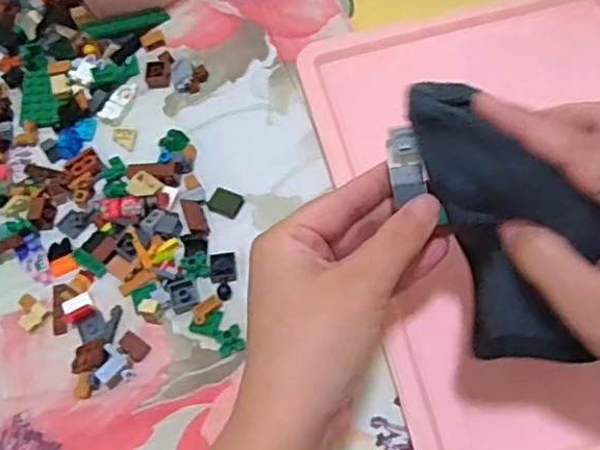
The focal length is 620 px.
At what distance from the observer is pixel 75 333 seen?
0.38 meters

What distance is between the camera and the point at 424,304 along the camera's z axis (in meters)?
0.36

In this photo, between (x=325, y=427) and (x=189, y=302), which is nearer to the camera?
(x=325, y=427)

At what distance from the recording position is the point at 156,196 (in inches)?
15.76

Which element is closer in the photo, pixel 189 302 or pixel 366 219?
pixel 366 219

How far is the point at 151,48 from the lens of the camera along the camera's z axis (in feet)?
1.52

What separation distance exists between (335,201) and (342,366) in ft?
0.26

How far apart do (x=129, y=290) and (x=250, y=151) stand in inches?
4.62

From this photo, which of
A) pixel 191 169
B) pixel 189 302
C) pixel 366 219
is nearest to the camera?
pixel 366 219

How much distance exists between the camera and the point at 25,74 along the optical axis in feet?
1.53

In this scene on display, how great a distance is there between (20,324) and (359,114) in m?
0.25

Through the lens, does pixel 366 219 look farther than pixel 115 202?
No

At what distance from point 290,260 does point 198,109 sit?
20.4 centimetres

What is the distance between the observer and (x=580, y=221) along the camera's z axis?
0.833 ft

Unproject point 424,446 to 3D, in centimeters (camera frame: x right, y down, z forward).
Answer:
(6.6, 11.6, 32.7)

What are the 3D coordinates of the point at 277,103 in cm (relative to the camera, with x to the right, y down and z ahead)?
(-1.5, -8.5, 42.7)

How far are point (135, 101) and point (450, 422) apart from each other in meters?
0.30

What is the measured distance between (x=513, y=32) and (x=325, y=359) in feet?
0.97

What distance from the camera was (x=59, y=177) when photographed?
0.42m

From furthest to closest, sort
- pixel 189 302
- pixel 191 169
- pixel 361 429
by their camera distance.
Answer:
pixel 191 169 → pixel 189 302 → pixel 361 429

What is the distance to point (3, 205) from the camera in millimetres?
421

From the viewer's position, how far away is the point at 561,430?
323 millimetres

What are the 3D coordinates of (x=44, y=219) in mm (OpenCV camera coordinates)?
(-163, -4, 408)
